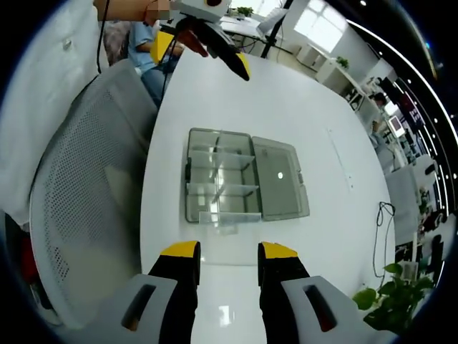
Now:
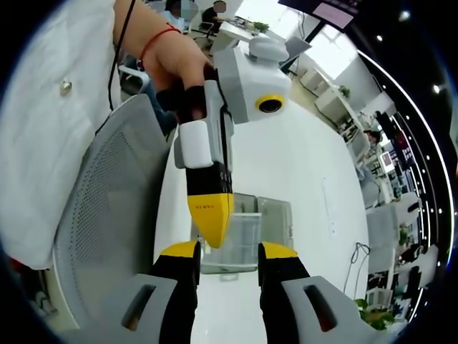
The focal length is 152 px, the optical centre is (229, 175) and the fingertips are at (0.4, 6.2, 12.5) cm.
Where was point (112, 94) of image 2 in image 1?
[100, 60]
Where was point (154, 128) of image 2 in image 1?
[140, 89]
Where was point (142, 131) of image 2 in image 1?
[129, 91]
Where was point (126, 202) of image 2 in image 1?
[111, 166]
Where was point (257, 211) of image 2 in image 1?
[255, 153]
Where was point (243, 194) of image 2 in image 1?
[235, 133]
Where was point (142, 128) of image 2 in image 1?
[128, 88]
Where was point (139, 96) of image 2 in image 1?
[124, 61]
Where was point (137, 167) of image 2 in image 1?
[123, 124]
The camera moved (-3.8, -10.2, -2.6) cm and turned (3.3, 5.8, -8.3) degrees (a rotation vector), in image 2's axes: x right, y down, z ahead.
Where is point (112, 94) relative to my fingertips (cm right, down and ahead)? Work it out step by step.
In image 1: (100, 60)
Lens distortion: too large to triangulate
Depth ≈ 14.9 cm
Right of the camera ≈ -17.1 cm
Down from the camera ≈ -11.8 cm
From the fingertips = (right, down, depth) − fingertips = (-17.1, -11.8, 14.9) − (0.4, 6.2, 12.5) = (-17.5, -18.0, 2.4) cm
Between the fingers? no
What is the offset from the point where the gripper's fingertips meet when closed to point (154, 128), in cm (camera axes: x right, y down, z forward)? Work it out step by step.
In image 1: (140, 89)
Lens distortion: too large to triangulate
Depth ≈ 25.8 cm
Right of the camera ≈ -14.5 cm
Down from the camera ≈ -9.0 cm
From the fingertips = (right, down, depth) − fingertips = (-14.5, -9.0, 25.8) − (0.4, 6.2, 12.5) = (-14.9, -15.2, 13.3) cm
Between the fingers? no
